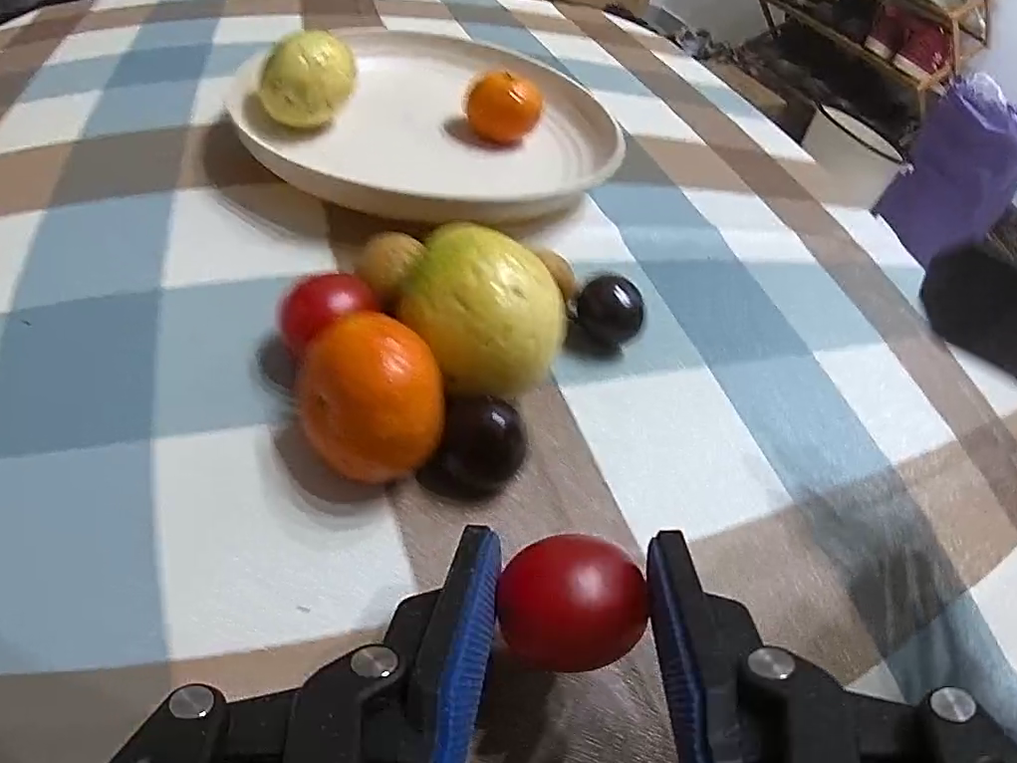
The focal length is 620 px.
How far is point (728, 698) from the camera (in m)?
0.074
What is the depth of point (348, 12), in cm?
40.4
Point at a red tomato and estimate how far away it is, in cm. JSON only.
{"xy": [573, 601], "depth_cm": 11.1}
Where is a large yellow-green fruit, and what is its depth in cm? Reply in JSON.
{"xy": [484, 322], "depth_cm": 15.9}
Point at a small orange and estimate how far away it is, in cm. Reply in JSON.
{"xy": [504, 107], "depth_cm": 28.0}
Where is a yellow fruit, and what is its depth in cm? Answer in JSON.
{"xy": [308, 79], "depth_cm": 23.2}
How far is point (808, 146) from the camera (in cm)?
129.0
